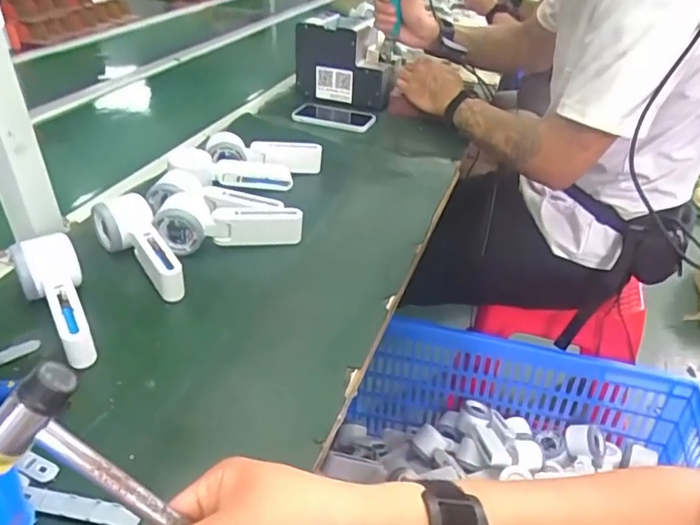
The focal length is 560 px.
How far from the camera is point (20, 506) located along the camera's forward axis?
0.366 meters

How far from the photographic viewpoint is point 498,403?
1.126m

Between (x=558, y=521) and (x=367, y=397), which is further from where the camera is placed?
(x=367, y=397)

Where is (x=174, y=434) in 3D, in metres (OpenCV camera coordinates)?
(-0.140, 0.138, 0.449)

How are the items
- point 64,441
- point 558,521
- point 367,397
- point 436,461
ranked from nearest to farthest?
point 64,441 < point 558,521 < point 436,461 < point 367,397

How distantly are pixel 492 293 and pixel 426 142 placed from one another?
0.303 metres

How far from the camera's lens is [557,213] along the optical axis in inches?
38.51

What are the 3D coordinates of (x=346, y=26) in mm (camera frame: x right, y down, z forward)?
(-6, -443, 1054)

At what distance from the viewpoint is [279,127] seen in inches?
39.86

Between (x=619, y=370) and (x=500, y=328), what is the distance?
0.218m

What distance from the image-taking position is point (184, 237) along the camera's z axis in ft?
2.108

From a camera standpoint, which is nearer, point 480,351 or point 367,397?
point 480,351

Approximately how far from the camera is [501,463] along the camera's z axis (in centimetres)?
97.9

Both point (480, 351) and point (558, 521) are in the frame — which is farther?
point (480, 351)

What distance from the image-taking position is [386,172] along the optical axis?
84.5 centimetres

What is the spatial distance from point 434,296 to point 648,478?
0.686 meters

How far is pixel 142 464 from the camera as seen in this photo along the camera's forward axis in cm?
42.4

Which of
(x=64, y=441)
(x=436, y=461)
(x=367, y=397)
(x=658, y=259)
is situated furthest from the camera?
(x=367, y=397)

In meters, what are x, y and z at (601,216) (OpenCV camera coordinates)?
(0.419, -0.077, 0.935)

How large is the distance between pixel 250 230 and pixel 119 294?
0.159m

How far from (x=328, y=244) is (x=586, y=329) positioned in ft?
1.903

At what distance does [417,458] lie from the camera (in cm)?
105.3

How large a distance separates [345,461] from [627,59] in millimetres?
763
